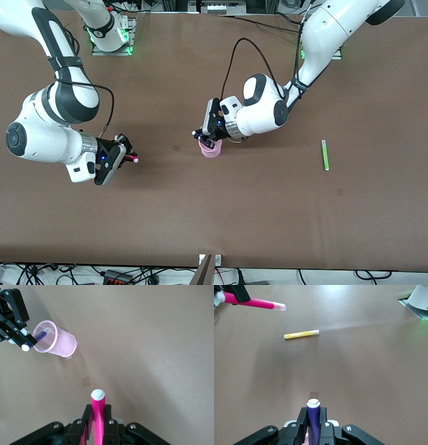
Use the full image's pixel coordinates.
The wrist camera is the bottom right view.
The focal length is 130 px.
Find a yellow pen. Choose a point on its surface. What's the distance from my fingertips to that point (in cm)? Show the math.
Where the fingertips would meet: pixel (313, 415), depth ≈ 16.4 cm
Yellow pen: pixel (302, 334), depth ≈ 49.3 cm
Forward = object depth − fingertip depth = 49.3 − 16.4 = 32.9 cm
Right of the fingertips ≈ -6.5 cm
Down from the fingertips ≈ -18.3 cm
Straight-line distance = √(forward² + right² + down²) = √(32.9² + (-6.5)² + (-18.3)²) = 38.2 cm
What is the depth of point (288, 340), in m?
0.488
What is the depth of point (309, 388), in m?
0.353
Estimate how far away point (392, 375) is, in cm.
36.3
